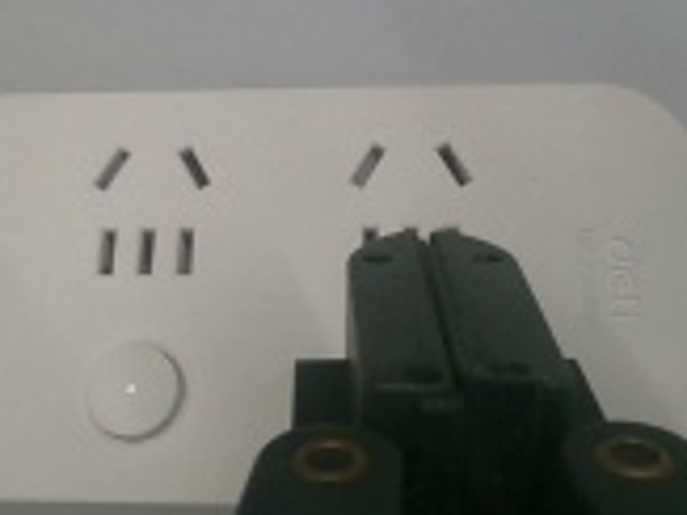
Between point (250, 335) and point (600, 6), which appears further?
point (600, 6)

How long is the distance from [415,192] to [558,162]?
0.076ft

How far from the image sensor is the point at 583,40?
0.188m

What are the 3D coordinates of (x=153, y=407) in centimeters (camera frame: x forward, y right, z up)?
(13.8, -2.9, -2.2)

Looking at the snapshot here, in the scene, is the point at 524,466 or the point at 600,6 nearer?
the point at 524,466

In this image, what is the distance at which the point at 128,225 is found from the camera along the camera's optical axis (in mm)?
148

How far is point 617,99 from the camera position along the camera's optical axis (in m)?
0.149

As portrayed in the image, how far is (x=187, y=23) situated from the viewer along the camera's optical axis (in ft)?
0.636

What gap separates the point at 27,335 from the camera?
0.470 feet

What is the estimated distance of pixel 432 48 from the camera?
189mm

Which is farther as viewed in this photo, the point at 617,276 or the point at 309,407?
the point at 617,276

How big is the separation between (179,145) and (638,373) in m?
0.081

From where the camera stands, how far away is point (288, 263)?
0.474ft

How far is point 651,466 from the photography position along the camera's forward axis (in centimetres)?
7.1

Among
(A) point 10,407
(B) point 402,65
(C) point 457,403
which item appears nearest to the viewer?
(C) point 457,403

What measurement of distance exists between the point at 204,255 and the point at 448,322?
67 millimetres

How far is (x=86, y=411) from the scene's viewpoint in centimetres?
13.9

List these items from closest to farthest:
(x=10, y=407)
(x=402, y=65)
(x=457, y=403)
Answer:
(x=457, y=403) < (x=10, y=407) < (x=402, y=65)

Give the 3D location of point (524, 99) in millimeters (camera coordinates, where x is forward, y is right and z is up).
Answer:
(150, 30, 26)

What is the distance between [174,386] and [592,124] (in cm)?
7.8

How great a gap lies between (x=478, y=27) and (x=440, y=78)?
0.046 ft

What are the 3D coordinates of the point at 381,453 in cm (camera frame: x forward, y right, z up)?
(7.2, 0.3, -1.5)
